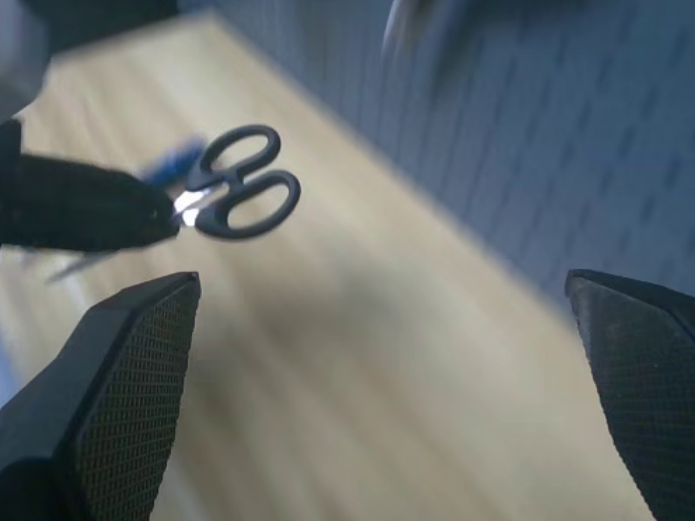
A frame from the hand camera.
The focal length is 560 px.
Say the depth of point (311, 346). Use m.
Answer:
0.332 m.
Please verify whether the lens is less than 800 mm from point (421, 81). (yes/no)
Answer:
yes
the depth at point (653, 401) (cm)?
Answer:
Its depth is about 8.1 cm.
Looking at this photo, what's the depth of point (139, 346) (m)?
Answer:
That's 0.077 m.
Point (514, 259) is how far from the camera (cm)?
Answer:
Point (514, 259) sits about 34.7 cm away.
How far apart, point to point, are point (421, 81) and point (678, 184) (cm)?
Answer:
~15.9 cm
